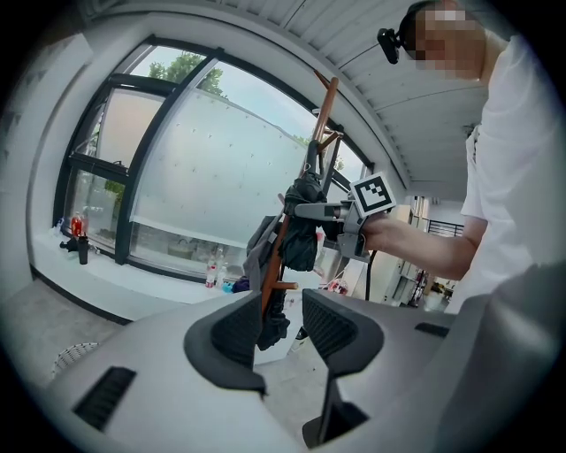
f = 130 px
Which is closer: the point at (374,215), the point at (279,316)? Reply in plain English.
The point at (374,215) is the nearer one.
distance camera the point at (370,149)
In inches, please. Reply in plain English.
64.7 inches or so.
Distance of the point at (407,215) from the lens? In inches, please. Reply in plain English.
About 52.7 inches from the camera.
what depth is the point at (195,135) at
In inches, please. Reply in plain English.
That's 33.9 inches.
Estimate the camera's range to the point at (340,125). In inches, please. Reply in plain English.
Approximately 56.5 inches.
